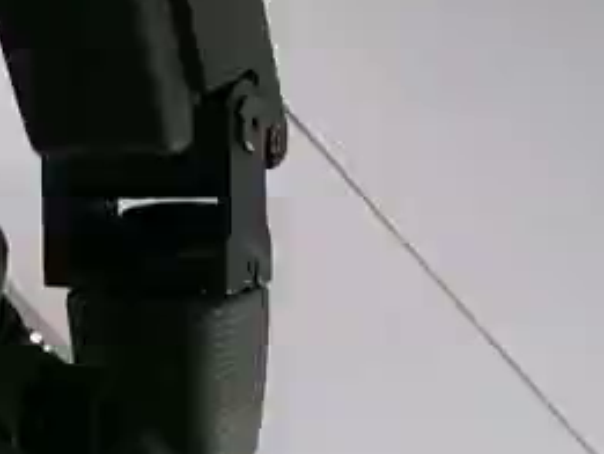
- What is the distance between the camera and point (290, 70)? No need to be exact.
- Roughly 57 centimeters.
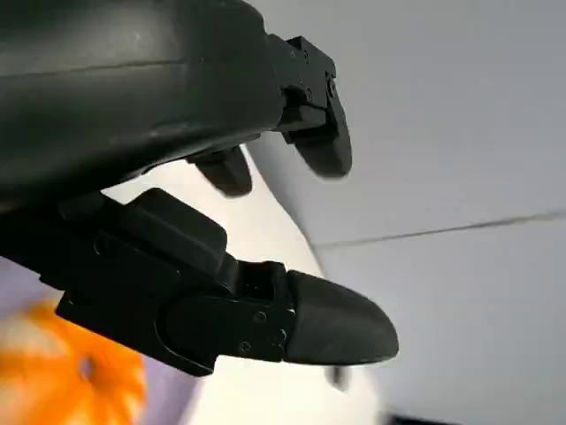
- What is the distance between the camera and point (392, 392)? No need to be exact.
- Roughly 58 centimeters.
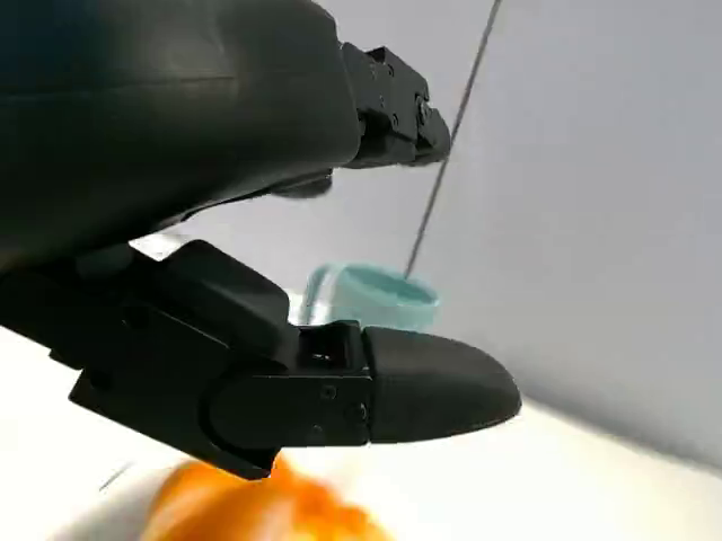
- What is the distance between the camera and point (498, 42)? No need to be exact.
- Roughly 40 centimeters.
